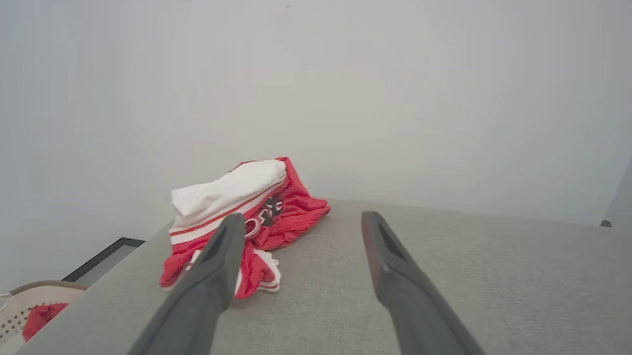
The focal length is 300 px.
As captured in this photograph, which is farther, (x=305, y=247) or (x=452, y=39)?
(x=452, y=39)

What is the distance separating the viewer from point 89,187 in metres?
0.863

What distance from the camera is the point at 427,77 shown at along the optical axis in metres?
0.608

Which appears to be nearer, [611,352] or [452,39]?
[611,352]

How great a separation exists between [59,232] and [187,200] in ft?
2.613

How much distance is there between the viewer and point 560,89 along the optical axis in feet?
1.909

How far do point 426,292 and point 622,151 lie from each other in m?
0.832

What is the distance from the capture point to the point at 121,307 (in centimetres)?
30.4

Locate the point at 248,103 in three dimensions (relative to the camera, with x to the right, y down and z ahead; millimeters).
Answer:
(-158, -174, 680)

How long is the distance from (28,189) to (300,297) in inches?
32.52

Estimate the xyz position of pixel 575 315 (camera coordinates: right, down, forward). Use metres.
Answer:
(0.243, 0.130, 0.274)

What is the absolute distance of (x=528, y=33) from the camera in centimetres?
55.1

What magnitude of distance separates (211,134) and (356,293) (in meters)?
0.567

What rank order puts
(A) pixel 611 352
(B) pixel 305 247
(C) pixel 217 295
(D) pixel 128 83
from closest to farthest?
(C) pixel 217 295, (A) pixel 611 352, (B) pixel 305 247, (D) pixel 128 83

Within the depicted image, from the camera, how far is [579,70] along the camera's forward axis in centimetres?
56.2

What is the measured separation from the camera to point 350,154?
69.4cm

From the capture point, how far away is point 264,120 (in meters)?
0.691
